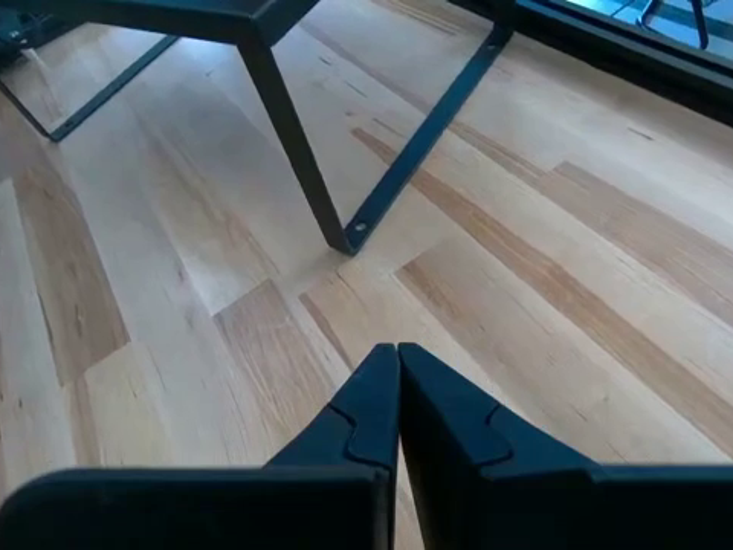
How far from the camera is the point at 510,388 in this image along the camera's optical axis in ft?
0.685

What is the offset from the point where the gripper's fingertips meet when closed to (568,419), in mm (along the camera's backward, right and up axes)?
(-87, 71, -38)

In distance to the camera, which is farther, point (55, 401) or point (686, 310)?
point (55, 401)

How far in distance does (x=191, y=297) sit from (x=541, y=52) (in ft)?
0.894

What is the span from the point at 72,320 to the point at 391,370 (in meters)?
0.270

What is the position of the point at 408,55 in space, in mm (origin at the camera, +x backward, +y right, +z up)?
(-363, 31, 160)

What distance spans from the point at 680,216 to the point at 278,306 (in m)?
0.202

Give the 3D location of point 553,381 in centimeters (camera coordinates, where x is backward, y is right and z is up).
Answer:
(-20.7, 7.8, -4.4)

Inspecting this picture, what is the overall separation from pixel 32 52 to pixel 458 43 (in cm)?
46.2

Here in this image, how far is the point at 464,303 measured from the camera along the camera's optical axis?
0.237m

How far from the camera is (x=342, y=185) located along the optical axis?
0.302 m

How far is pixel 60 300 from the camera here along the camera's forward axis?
0.991 feet

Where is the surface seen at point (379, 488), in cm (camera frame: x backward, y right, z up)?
(-3.5, 0.1, -1.5)

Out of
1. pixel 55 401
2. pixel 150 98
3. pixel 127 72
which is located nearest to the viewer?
pixel 55 401

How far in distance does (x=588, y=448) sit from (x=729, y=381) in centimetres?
6.0

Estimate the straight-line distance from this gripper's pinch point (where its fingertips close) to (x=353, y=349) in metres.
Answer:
0.129

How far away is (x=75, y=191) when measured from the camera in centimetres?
36.4

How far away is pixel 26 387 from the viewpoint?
26.9cm

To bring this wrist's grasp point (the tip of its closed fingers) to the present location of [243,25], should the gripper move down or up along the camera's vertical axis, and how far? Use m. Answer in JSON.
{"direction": "up", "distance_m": 0.101}

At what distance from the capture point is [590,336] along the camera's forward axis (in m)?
0.214

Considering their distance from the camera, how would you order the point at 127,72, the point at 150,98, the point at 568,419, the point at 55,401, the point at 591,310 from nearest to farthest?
the point at 568,419 → the point at 591,310 → the point at 55,401 → the point at 150,98 → the point at 127,72

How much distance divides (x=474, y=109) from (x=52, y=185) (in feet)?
1.043

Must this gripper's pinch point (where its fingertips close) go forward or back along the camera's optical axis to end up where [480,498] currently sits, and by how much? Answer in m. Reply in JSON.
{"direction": "back", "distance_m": 0.053}

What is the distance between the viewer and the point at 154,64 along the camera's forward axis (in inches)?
17.76

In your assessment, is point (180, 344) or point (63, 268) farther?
point (63, 268)

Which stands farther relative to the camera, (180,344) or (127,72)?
(127,72)

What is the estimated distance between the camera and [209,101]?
39.2cm
